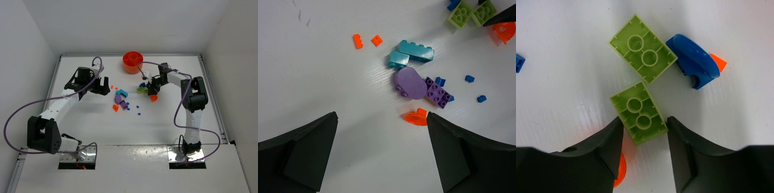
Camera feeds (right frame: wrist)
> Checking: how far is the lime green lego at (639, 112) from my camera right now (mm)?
128
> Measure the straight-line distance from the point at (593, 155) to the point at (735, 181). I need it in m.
0.054
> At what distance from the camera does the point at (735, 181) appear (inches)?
1.7
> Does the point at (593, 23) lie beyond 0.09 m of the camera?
Yes.
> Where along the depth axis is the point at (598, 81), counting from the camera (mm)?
150
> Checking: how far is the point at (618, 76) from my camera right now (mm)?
148
